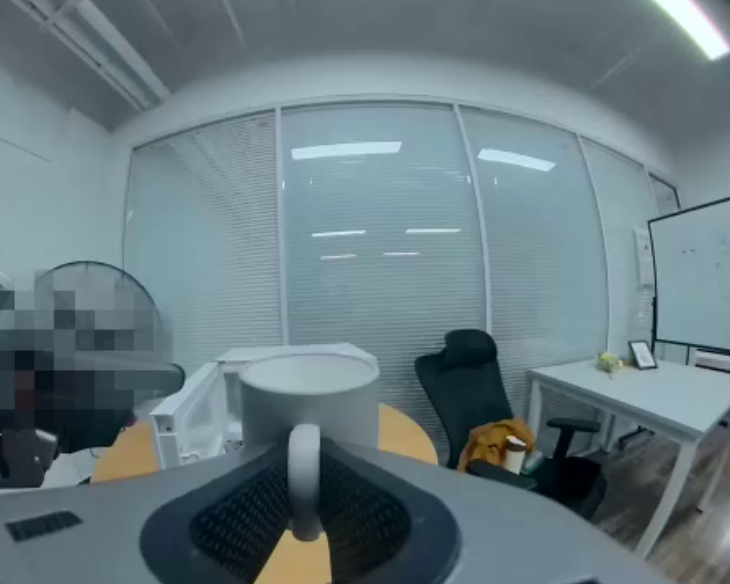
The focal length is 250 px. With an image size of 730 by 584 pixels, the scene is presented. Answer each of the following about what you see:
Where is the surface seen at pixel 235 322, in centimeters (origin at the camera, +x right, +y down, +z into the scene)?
(-67.6, 15.3, 117.4)

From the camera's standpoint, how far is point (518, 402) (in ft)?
4.413

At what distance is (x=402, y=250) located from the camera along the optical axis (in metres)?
1.307

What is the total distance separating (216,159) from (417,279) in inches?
53.20

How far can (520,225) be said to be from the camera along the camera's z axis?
4.659ft

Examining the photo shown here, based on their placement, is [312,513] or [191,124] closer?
[312,513]

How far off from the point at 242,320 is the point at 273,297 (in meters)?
0.210

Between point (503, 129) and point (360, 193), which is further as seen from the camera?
point (503, 129)

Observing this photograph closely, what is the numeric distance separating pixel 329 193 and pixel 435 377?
3.470ft

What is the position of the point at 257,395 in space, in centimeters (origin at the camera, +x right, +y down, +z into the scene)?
(-5.0, 4.9, 10.2)

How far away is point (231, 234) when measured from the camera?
1208mm

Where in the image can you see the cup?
(309, 389)

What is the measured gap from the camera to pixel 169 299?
44.41 inches

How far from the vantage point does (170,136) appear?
1184mm

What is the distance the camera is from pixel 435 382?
107.2 cm

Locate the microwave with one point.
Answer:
[211,385]

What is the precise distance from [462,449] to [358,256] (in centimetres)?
100.7

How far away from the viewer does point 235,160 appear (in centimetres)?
124.1

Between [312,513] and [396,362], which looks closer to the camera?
[312,513]
